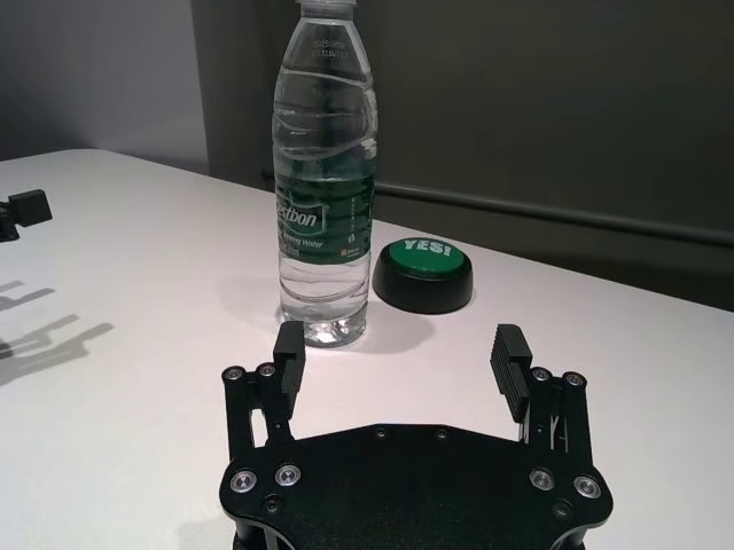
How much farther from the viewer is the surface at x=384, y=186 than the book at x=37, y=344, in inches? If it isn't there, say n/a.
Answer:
n/a
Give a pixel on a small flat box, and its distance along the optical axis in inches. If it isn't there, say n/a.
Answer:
n/a
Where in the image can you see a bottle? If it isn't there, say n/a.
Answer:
x=327, y=177
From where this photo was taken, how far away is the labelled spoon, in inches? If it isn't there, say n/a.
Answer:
n/a
